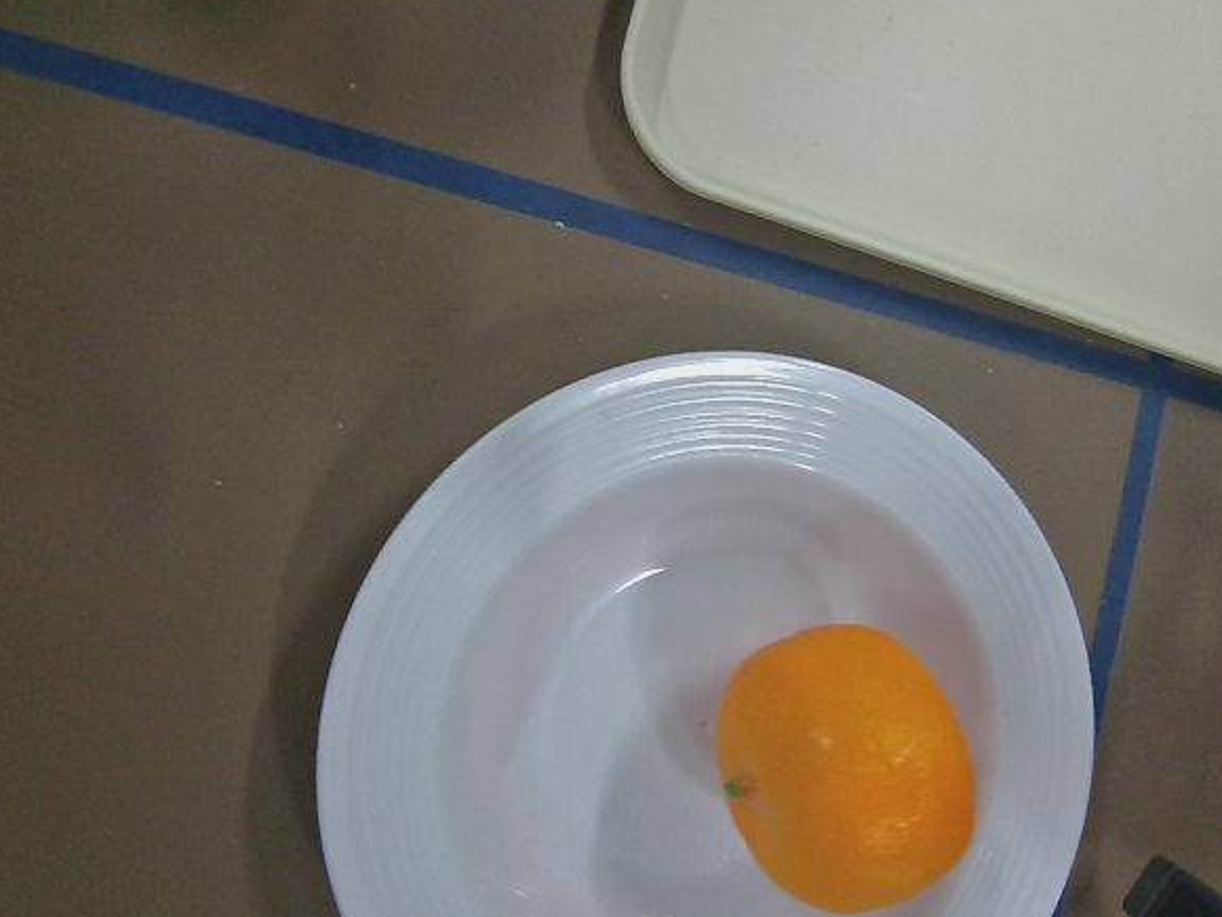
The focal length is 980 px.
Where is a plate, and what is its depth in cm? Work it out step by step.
Pixel: (687, 509)
Endpoints: (333, 667), (1086, 667)
Size in pixels = 1086 - 333 = 753 px
Actual size ≈ 22.2 cm
Distance = focal length * actual size / size in pixels = 980 * 22.2 / 753 = 28.9 cm
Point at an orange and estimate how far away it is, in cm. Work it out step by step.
Pixel: (845, 770)
Endpoints: (804, 630), (886, 902)
Size in pixels = sqrt((886 - 804)^2 + (902 - 630)^2) = 284 px
Actual size ≈ 7.3 cm
Distance = focal length * actual size / size in pixels = 980 * 7.3 / 284 = 25.2 cm
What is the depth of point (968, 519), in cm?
28.5
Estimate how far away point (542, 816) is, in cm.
28.2
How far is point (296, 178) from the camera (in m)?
0.273
